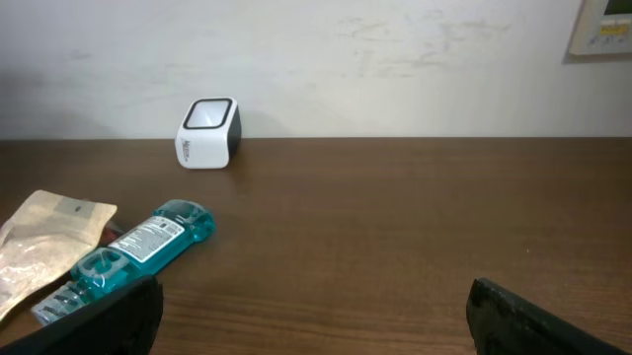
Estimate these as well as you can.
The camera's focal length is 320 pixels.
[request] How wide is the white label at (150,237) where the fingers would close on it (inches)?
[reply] 2.2 in.
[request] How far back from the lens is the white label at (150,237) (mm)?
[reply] 336 mm.
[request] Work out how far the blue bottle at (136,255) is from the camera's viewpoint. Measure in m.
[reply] 0.313 m.
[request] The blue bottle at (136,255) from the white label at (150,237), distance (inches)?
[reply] 1.1 in.
